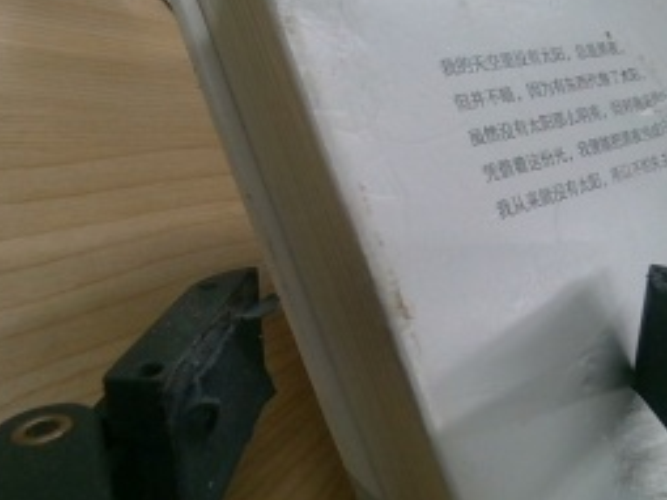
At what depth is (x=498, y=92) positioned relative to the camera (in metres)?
0.090

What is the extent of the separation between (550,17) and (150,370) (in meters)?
0.090

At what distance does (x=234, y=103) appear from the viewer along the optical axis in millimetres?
83

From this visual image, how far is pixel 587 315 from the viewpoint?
9.0 centimetres

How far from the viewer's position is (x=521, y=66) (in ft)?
0.309

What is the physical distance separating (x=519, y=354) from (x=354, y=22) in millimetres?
53

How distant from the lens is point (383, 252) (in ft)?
0.244

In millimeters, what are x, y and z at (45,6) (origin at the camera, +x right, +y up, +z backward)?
(-101, 86, -215)

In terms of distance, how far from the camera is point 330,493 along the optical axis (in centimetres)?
14.5

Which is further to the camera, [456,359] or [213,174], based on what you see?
[213,174]

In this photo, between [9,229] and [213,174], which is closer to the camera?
[9,229]

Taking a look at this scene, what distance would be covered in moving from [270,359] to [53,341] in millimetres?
56

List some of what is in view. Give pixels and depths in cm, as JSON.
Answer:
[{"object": "book", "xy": [568, 221], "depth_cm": 9.2}]

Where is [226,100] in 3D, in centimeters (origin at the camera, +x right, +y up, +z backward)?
(-1.5, 2.1, -8.3)

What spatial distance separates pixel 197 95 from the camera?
233 mm

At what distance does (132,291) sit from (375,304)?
0.327 feet

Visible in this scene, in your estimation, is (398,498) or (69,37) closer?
(398,498)

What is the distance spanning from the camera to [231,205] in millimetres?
201
